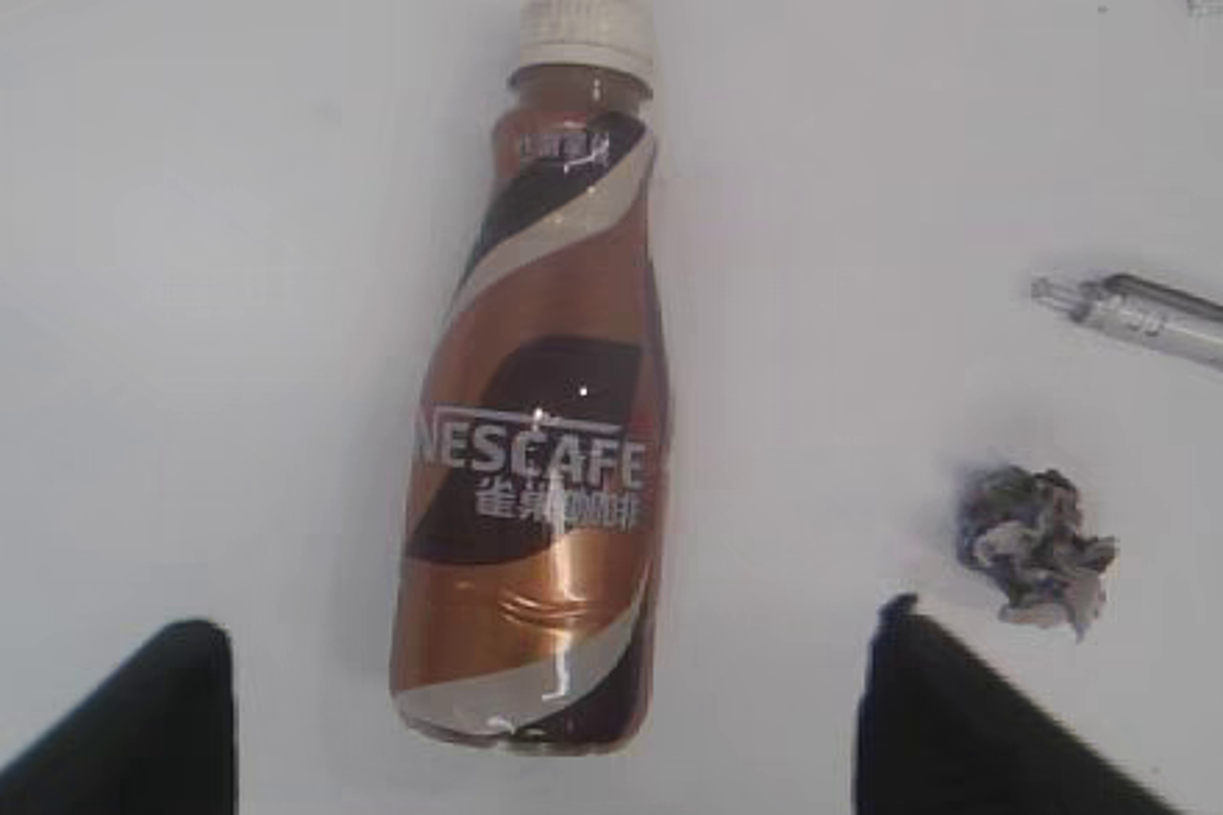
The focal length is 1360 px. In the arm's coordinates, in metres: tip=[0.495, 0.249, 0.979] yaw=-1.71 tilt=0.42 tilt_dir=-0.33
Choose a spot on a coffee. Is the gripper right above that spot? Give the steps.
Coffee: at (543, 429)
Spot straight below the gripper: (470, 543)
Offset right in the picture ~ 0.015 m
Offset up in the picture ~ 0.024 m
Picture right, in the arm's axes = (cos(yaw), sin(yaw)) = (cos(-1.71), sin(-1.71)) = (-0.139, -0.990)
Picture up, in the arm's axes = (-sin(yaw), cos(yaw)) = (0.990, -0.139)
Move = offset right * picture right + offset up * picture up = 0.015 * (-0.139, -0.990) + 0.024 * (0.990, -0.139) = (0.022, -0.018) m
Goal = tip + move = (0.495, 0.249) + (0.022, -0.018) = (0.517, 0.231) m
Distance to move = sqrt(0.022**2 + (-0.018)**2) = 0.028 m
Lined up (within 0.02 m)? 0.028 >= 0.02, so no
